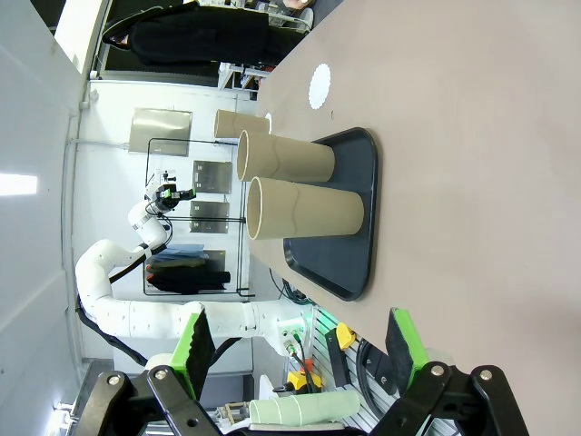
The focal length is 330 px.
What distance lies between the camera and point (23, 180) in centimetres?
230.6

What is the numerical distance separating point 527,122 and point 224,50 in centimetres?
230.5

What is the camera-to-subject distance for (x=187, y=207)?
4.07 meters

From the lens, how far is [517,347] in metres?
0.23

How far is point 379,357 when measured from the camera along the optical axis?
0.63 meters

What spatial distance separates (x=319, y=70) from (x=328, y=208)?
1.145 feet

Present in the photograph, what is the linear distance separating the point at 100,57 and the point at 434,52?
16.065 ft

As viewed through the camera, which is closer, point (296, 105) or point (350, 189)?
point (350, 189)

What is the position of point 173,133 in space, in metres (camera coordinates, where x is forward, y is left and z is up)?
(4.004, 1.550, 1.207)

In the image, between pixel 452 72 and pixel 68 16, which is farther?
pixel 68 16

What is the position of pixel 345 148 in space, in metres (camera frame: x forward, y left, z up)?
(0.528, -0.087, 0.127)

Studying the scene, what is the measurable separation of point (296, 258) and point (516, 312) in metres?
0.51

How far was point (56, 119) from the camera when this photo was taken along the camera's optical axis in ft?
9.50

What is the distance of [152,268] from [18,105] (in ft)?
8.20

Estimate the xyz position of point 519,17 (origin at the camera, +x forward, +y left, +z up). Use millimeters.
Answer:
(213, -217, 198)

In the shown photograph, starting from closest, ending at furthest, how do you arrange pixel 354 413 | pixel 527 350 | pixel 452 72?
pixel 527 350 → pixel 452 72 → pixel 354 413

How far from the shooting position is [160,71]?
12.905 feet

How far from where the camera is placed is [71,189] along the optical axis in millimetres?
3545

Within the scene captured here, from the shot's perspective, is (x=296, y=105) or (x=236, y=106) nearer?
(x=296, y=105)

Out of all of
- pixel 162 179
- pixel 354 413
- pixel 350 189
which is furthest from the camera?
pixel 162 179

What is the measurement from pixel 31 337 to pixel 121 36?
2873 millimetres

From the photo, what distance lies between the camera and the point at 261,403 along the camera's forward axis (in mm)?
647

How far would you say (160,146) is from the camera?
155.86 inches
